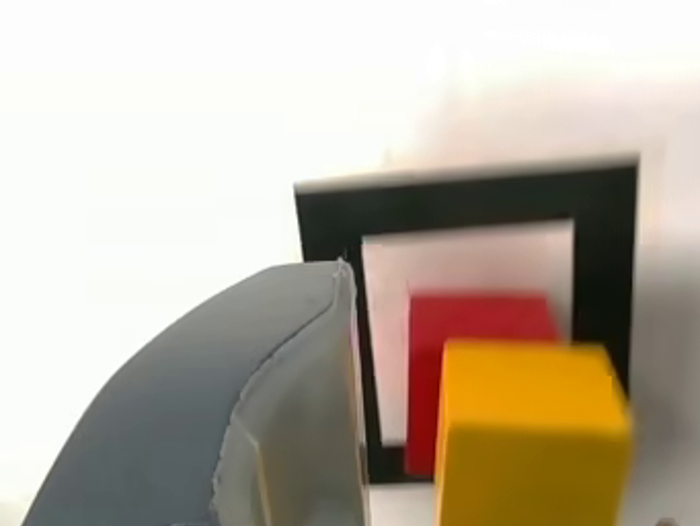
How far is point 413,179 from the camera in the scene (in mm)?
234

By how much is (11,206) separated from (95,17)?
6.4 cm

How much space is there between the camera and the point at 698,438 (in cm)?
25.5

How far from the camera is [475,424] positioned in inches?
6.78

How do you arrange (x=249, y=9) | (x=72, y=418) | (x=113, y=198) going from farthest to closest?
(x=72, y=418) > (x=113, y=198) > (x=249, y=9)

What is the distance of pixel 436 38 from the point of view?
0.725 feet

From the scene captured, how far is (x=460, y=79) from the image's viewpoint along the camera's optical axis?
0.224 metres

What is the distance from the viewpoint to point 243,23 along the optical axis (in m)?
0.224

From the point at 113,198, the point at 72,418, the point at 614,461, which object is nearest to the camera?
the point at 614,461

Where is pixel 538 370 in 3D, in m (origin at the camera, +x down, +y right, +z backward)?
(0.026, 0.046, -0.192)

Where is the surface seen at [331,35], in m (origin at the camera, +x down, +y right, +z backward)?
(-0.061, -0.005, -0.223)

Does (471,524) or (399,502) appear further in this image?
(399,502)

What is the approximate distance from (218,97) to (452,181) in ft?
0.231

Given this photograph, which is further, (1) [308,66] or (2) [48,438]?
(2) [48,438]

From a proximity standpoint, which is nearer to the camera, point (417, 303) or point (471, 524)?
point (471, 524)

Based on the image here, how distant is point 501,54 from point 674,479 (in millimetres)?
149

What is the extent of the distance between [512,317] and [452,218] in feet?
0.110

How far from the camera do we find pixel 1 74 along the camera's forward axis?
23.4 centimetres

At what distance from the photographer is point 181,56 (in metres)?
0.228

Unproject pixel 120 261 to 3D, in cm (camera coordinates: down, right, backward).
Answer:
(0.0, -7.2, -25.0)

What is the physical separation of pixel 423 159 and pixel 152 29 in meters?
0.083

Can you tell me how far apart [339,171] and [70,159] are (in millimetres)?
80

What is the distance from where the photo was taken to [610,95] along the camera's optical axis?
8.74 inches
